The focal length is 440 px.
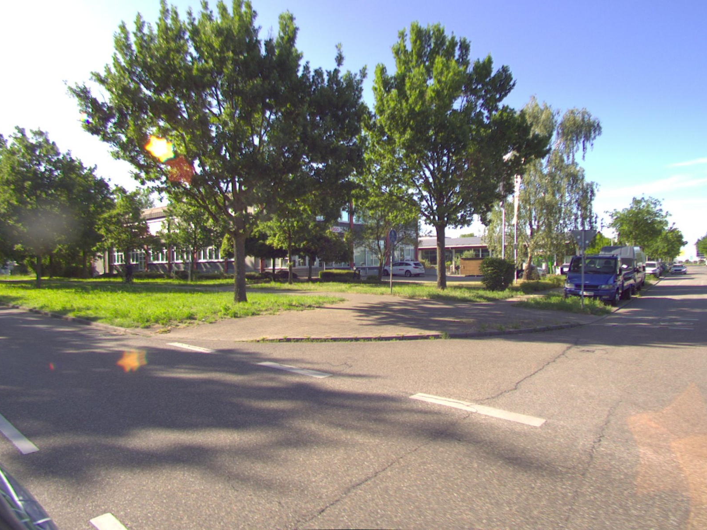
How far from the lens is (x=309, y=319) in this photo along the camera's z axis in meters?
12.6

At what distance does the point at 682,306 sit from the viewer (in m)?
17.0

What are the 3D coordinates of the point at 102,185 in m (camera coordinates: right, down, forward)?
(-28.03, -8.69, 49.49)

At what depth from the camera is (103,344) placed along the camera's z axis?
9318 mm

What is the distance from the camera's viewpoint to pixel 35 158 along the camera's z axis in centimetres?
2923

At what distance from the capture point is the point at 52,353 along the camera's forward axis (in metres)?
8.13

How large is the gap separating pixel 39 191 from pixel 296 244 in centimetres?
1810

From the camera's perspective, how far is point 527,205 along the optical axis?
3035cm

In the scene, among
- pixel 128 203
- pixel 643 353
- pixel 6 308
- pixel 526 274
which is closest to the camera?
pixel 643 353

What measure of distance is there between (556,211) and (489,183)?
511 inches

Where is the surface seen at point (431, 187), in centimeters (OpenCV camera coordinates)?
(364, -351, 2043)

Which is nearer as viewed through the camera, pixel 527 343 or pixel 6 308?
pixel 527 343

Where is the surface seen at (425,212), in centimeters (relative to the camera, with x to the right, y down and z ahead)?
(365, -259, 2221)

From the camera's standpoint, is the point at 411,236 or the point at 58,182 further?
the point at 58,182

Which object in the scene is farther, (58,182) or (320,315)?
(58,182)

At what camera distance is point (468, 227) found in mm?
20886

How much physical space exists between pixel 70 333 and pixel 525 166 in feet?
61.7

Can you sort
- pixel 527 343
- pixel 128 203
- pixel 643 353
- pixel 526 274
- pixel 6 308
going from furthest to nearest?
pixel 128 203, pixel 526 274, pixel 6 308, pixel 527 343, pixel 643 353

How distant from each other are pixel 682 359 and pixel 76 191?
33091mm

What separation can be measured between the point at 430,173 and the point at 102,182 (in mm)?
48157

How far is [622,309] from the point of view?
54.7 ft

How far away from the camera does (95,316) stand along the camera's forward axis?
13.8m

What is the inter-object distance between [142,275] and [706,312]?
49922 mm
